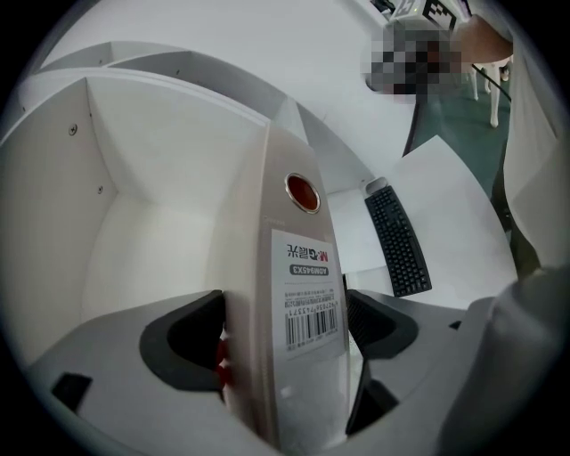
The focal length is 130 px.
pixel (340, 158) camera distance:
19 in
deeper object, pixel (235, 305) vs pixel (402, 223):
pixel (402, 223)
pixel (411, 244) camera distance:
15 in
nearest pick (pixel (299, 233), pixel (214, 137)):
pixel (299, 233)
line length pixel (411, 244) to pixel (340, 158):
17 in
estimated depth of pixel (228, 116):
4 in
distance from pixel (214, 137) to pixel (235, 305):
7 in
